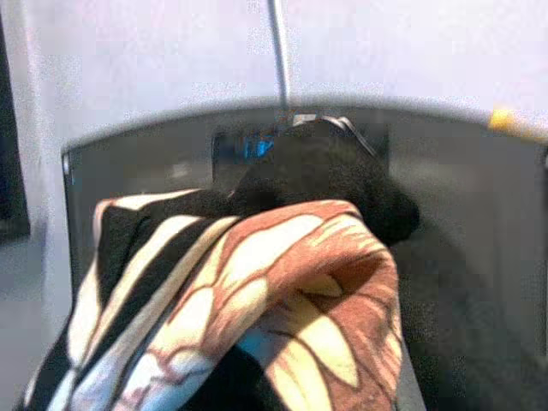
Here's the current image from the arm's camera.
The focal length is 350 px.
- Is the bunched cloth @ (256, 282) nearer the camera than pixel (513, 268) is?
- yes
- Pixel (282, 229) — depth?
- 6.1 cm
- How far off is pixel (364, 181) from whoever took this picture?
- 8.9 cm
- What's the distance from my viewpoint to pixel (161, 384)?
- 4.9 cm
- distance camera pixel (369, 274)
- 6.2 cm
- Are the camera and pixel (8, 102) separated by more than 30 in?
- no
